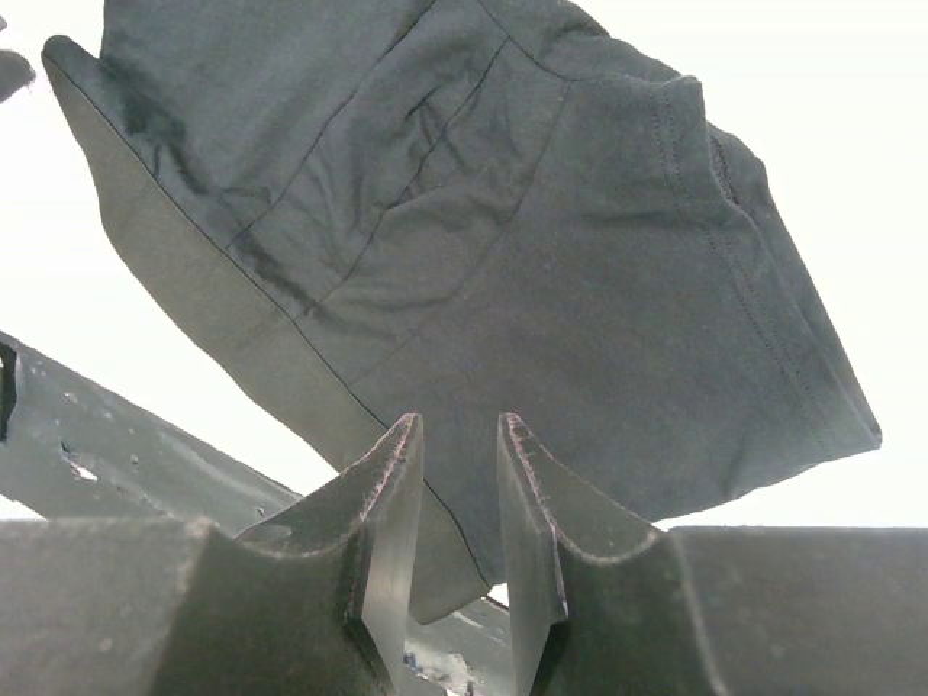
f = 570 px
Question: Follow the gripper's pointing line: does it get within 0.9cm of the black fabric located at <498, 213>?
A: Yes
B: No
Answer: B

Question: How far is the black fabric located at <498, 213> in front of your fingers, counting only the gripper's forward direction?
A: 20cm
B: 6cm
C: 11cm
D: 38cm
Answer: C

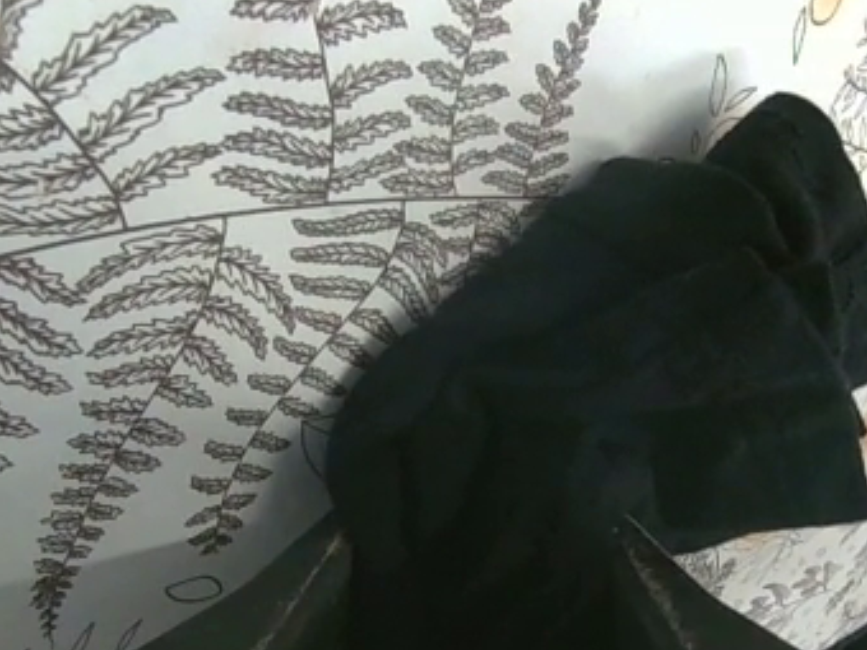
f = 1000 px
Question: Follow the gripper's pointing line: does it get within 2cm of the black fabric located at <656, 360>?
A: No
B: Yes
Answer: A

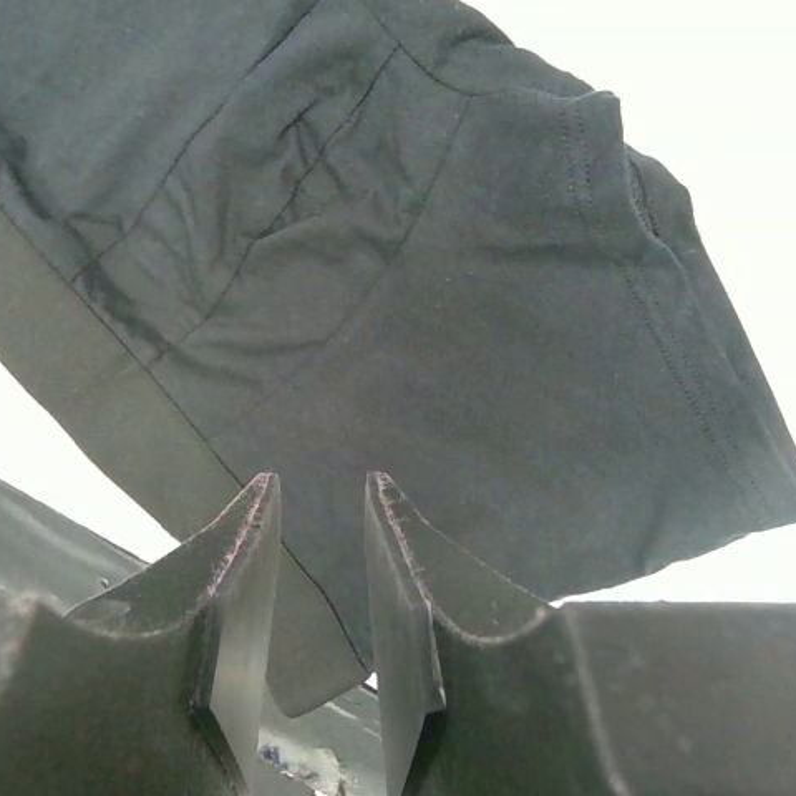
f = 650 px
Question: Follow the gripper's pointing line: does it get within 0.7cm of the black fabric located at <362, 232>?
A: No
B: Yes
Answer: A

